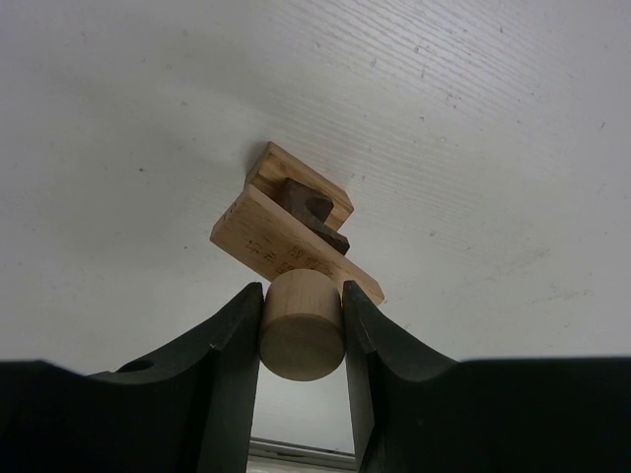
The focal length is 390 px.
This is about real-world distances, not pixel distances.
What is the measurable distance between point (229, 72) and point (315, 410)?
0.282 meters

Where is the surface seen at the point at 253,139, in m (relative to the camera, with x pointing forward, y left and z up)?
(0.232, 0.038, 0.060)

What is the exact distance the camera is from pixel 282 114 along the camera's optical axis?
22.8cm

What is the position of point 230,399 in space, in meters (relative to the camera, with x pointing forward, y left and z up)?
(0.091, 0.020, -0.038)

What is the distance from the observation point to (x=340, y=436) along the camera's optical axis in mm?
367

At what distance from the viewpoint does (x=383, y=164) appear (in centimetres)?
24.9

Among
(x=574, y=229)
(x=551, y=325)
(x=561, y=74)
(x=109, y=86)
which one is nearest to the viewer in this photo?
(x=109, y=86)

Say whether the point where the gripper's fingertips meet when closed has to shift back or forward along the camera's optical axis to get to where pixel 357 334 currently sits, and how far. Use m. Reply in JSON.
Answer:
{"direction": "back", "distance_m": 0.052}

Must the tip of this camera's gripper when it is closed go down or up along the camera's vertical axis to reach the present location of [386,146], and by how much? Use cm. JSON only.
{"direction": "up", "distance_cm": 7.7}

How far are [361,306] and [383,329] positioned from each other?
0.060 ft

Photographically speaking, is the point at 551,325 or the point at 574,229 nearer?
the point at 574,229

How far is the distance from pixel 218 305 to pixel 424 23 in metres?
0.225

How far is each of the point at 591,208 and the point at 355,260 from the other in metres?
0.177

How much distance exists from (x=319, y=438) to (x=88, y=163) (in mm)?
303

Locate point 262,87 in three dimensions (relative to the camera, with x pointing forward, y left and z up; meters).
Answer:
(0.220, 0.031, 0.086)

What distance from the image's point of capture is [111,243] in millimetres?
252

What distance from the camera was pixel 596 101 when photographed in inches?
9.65

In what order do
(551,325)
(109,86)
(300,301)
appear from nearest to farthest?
(300,301) < (109,86) < (551,325)

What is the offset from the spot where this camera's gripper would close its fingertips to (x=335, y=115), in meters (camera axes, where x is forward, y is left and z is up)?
(0.082, -0.016, 0.093)

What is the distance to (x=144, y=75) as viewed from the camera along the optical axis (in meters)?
0.210

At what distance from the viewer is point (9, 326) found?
0.272 meters

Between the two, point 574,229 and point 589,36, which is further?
point 574,229

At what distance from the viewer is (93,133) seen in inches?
8.69

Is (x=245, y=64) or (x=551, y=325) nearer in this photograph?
(x=245, y=64)

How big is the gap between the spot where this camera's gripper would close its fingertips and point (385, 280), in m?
0.152

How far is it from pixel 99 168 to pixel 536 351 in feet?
1.218

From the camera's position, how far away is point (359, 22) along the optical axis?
21.0cm
